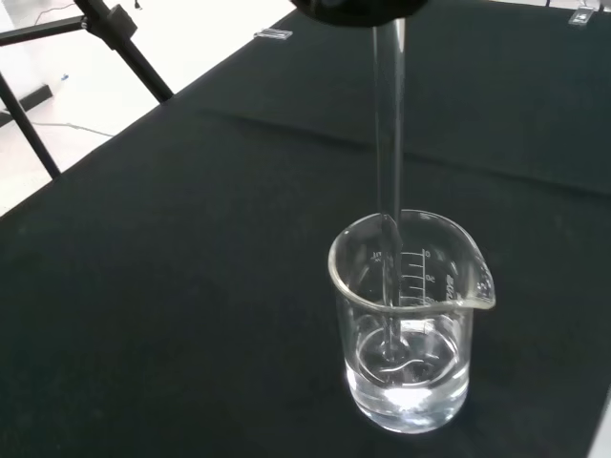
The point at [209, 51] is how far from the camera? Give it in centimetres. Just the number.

238.4

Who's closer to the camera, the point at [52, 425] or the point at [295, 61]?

point at [52, 425]

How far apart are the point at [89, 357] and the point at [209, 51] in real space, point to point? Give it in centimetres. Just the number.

219.1

